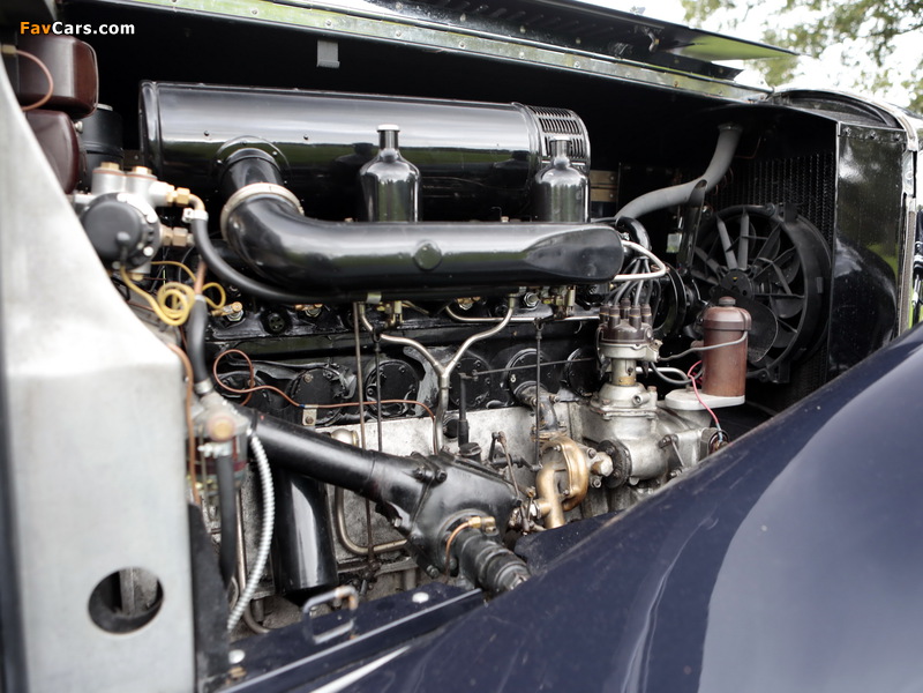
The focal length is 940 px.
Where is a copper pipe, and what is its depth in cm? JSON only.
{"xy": [548, 479], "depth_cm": 144.6}
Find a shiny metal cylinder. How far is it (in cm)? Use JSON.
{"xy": [345, 141], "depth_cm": 129.8}
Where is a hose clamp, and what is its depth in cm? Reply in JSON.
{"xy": [256, 193], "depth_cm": 113.0}
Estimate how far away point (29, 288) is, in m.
0.82
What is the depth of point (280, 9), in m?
1.23
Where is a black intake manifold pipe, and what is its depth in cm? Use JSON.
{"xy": [398, 243], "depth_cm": 113.7}
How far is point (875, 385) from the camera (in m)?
1.07
